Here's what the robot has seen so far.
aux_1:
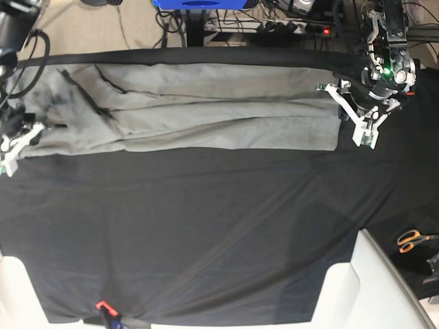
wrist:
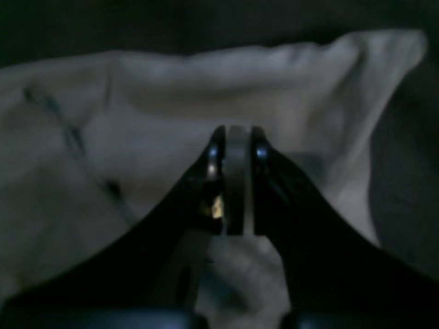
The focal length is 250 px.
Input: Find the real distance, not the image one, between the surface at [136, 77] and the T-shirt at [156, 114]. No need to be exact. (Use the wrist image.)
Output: ~24 mm
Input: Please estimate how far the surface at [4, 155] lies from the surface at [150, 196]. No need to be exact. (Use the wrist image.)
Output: About 92 mm, straight-line.
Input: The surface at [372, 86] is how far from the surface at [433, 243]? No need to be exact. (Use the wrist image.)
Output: The distance is about 111 mm.
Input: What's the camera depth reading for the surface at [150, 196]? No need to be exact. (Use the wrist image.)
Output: Its depth is about 158 mm.
